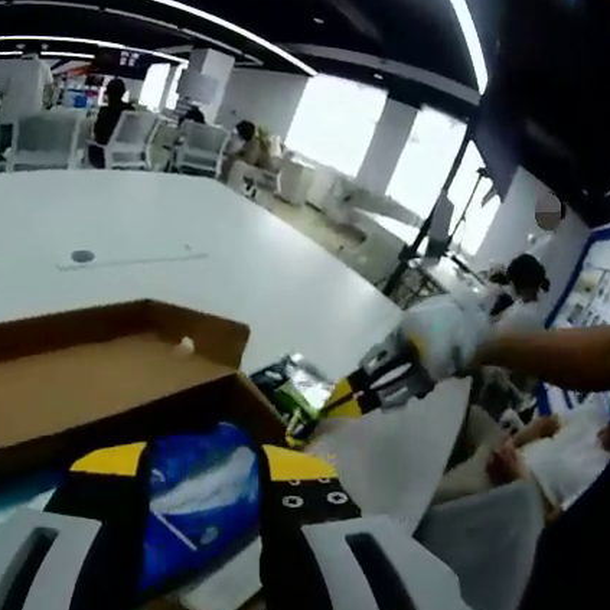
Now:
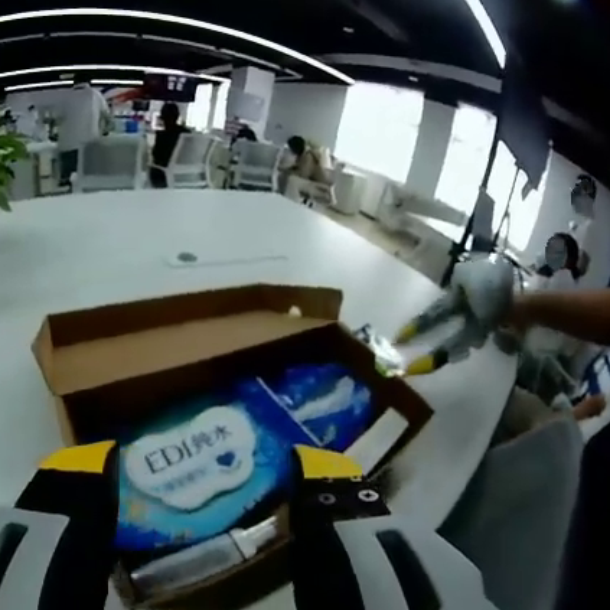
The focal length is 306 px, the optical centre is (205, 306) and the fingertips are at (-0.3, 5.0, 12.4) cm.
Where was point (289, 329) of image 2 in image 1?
[171, 384]
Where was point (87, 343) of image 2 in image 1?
out of view
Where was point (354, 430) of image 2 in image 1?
[241, 533]
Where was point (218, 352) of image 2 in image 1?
[72, 424]
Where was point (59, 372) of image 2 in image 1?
out of view
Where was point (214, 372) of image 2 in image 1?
[67, 441]
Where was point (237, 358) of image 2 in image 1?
[96, 426]
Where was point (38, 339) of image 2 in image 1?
out of view
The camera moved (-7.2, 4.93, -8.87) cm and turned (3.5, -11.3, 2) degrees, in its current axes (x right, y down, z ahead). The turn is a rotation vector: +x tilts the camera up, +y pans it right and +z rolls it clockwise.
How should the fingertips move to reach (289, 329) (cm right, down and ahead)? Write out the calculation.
Match in image 1: (171, 384)
Lens distortion: small
Corrected for the turn = (171, 384) rotated by (-3.5, 11.3, -2) degrees = (235, 404)
Parallax in y = 404 − 329 = 75 px
Pixels from centre = 404 − 306 = 98 px
Depth = (focal length × move down − pixels from centre × move ahead) ÷ parallax = (306 × 4.93 − 98 × (-8.87)) ÷ 75 = (1508.58 − (-869.26)) ÷ 75 = 2377.84 ÷ 75 = 31.7 cm
Right of the camera ≈ 9.0 cm
Down from the camera ≈ 2.4 cm
Offset = (right, down, depth) − fingertips = (9.0, 2.4, 31.7) − (-0.3, 5.0, 12.4) = (9.3, -2.6, 19.3) cm
Between the fingers? no
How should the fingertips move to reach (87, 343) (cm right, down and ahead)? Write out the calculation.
Match in image 1: out of view, so can't triangulate
Depth by eye ≈ 33.4 cm
Right of the camera ≈ -13.7 cm
Down from the camera ≈ 4.3 cm
Offset = (right, down, depth) − fingertips = (-13.7, 4.3, 33.4) − (-0.3, 5.0, 12.4) = (-13.4, -0.7, 21.0) cm
Between the fingers? no
